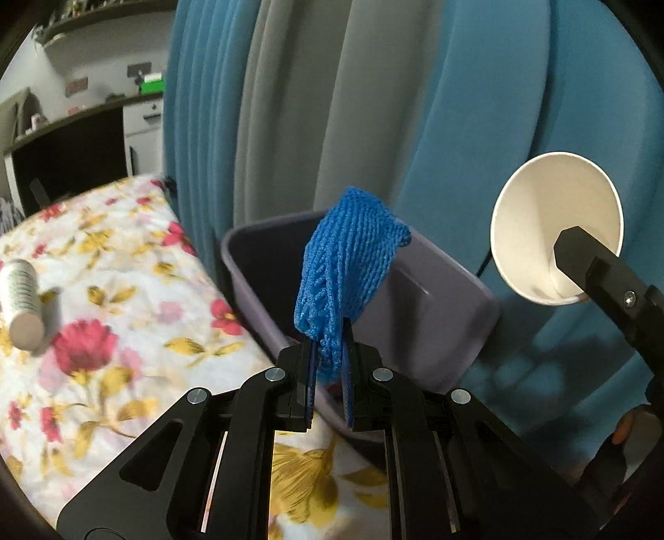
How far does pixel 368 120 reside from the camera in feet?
0.89

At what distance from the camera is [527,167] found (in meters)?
0.09

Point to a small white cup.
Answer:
(21,303)

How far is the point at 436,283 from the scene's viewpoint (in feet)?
0.99

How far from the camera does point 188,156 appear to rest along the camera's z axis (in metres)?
0.68

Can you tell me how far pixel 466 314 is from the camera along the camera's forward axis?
0.27 metres

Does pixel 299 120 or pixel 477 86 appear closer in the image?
pixel 477 86

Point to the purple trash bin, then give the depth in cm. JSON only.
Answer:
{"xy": [440, 308], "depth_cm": 30.4}

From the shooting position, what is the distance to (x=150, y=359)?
0.15 meters

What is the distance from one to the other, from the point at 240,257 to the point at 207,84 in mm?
510

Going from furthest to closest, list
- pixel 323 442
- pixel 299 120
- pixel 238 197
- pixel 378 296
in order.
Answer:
1. pixel 238 197
2. pixel 378 296
3. pixel 299 120
4. pixel 323 442

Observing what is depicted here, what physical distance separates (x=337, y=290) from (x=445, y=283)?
231mm

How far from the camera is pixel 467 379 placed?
10.86 inches

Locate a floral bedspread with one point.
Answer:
(104,332)

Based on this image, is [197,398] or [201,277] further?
[201,277]

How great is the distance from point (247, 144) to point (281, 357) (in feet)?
1.13

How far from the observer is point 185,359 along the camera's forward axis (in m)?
0.16

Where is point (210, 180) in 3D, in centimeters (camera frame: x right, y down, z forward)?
(-27.6, -19.5, 51.7)

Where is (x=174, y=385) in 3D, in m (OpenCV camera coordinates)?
(-0.114, 0.089, 0.145)

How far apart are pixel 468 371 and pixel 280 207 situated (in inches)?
14.60

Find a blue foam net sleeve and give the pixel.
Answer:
(347,266)
